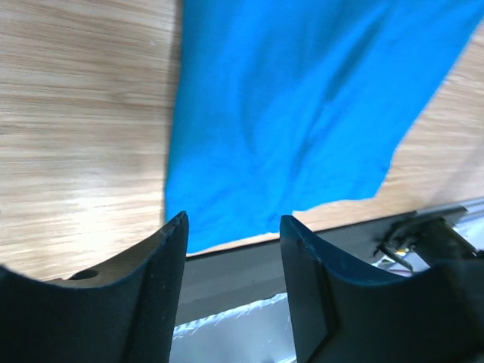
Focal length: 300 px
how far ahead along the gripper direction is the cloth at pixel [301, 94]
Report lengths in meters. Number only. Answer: 0.063
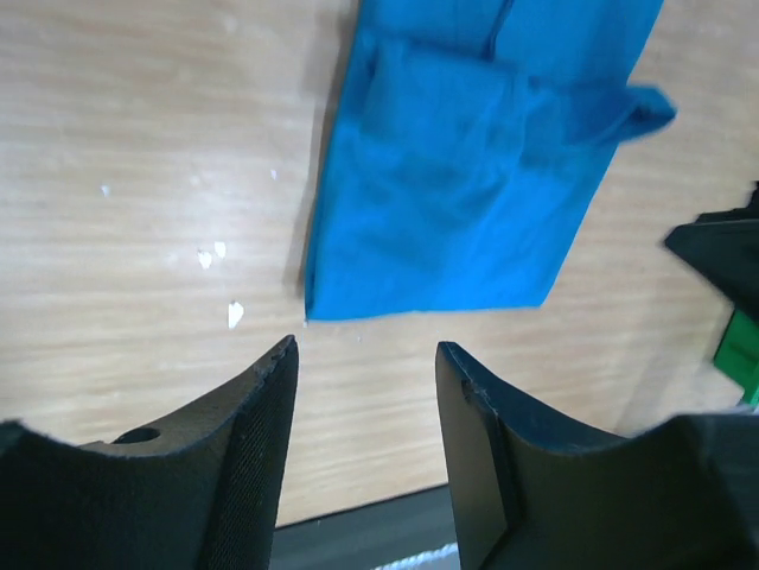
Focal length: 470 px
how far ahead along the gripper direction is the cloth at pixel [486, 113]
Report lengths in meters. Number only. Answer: 0.159
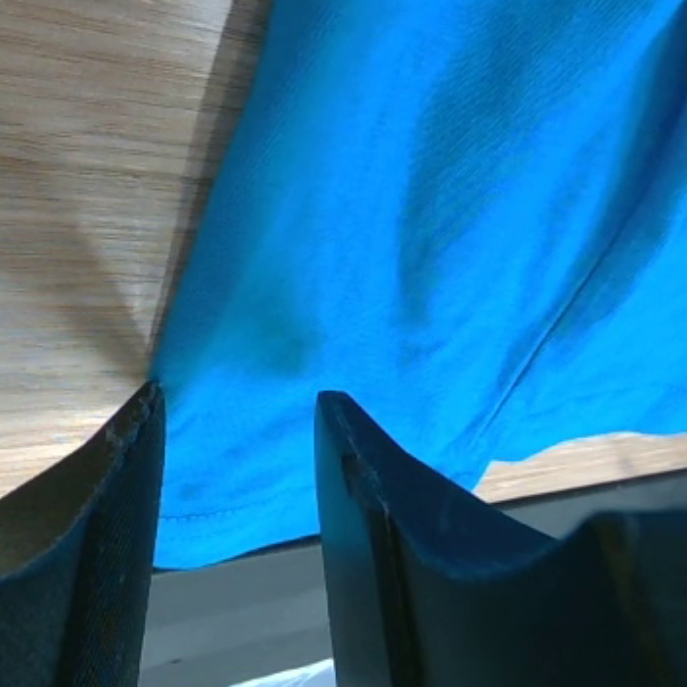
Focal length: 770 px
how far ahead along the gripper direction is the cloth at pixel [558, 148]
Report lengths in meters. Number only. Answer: 0.026
